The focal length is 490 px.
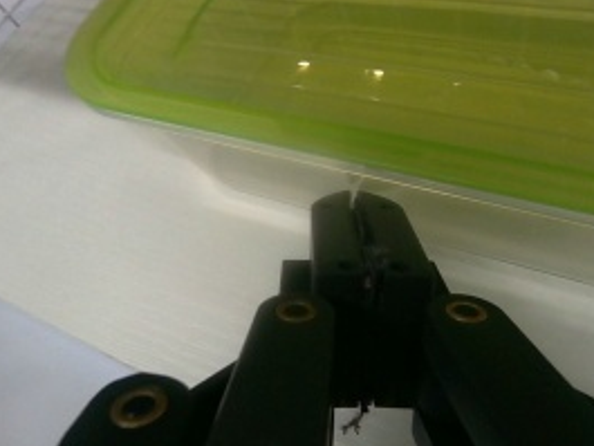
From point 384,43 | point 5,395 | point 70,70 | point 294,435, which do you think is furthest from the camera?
point 384,43

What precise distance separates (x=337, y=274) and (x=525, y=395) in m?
0.031

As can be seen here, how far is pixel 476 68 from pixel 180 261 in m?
0.111

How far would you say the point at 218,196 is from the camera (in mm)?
147

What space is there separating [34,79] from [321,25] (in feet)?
0.393

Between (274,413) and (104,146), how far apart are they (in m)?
0.141

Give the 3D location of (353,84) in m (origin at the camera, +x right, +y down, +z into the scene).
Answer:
(0.019, -0.048, 0.167)

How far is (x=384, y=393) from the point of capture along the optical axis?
7.9 cm

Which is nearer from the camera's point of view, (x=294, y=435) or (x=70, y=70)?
(x=294, y=435)

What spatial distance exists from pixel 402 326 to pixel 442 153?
0.028m

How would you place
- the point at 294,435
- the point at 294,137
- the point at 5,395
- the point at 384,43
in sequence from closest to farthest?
the point at 294,435 → the point at 294,137 → the point at 5,395 → the point at 384,43

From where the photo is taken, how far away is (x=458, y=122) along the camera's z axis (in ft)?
0.486

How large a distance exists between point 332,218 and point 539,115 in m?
0.081

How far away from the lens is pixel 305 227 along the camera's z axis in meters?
0.131

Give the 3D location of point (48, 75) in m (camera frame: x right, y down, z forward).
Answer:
(-0.102, -0.061, 0.199)

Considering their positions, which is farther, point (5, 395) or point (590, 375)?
point (5, 395)

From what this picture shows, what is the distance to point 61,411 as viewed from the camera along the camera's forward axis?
0.140 meters

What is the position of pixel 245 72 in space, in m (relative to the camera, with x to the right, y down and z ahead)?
(-0.019, -0.054, 0.175)

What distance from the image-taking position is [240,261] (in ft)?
0.442

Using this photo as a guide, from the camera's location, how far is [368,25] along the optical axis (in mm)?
173

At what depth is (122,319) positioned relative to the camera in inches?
5.32

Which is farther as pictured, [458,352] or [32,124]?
[32,124]

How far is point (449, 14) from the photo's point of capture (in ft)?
0.540
